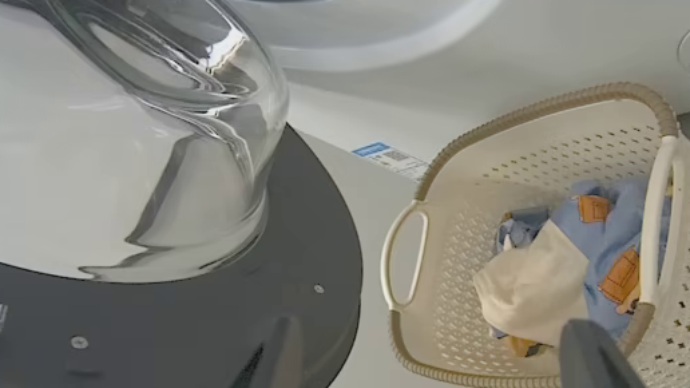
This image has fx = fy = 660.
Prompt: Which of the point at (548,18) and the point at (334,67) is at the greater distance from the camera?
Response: The point at (334,67).

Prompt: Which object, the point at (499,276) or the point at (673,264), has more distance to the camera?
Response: The point at (499,276).

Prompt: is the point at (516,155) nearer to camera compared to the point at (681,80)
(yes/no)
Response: No.

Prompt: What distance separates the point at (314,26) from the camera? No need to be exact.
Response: Around 23 inches.

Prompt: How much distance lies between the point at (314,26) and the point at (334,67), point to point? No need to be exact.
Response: Around 2 inches.

